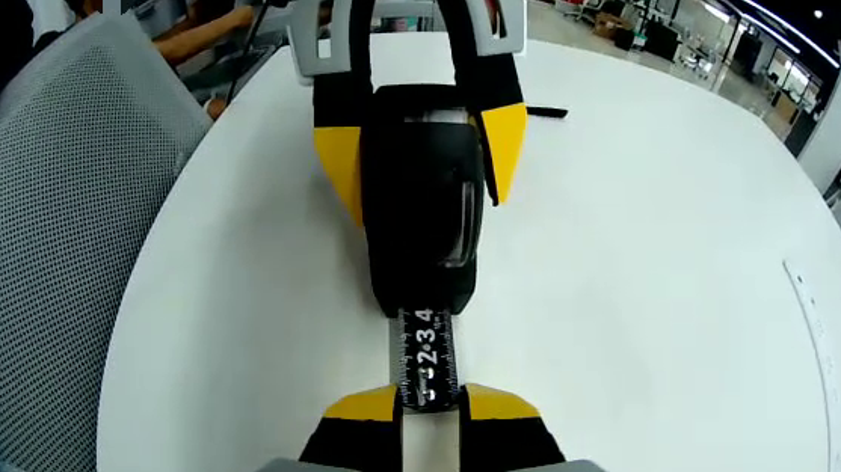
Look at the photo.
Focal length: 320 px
In reality, the tape measure at x=426, y=350 is 0.9 inches wide.
